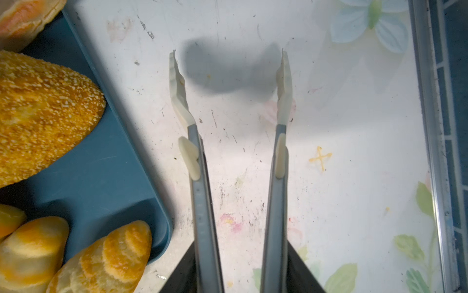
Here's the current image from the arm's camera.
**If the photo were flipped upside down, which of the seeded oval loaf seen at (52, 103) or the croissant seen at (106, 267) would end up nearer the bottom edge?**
the seeded oval loaf

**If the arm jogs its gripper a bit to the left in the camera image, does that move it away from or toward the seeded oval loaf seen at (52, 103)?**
toward

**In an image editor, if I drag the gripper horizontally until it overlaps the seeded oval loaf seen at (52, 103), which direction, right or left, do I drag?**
left

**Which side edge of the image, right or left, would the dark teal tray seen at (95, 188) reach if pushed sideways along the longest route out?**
right

